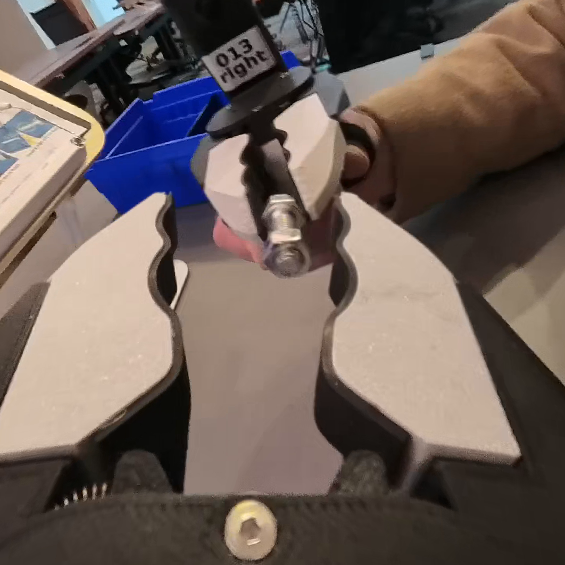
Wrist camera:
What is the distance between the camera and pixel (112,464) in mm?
67

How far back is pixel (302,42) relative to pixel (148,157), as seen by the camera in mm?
2462

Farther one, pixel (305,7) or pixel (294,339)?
pixel (305,7)

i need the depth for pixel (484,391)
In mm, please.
74

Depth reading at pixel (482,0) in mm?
2724

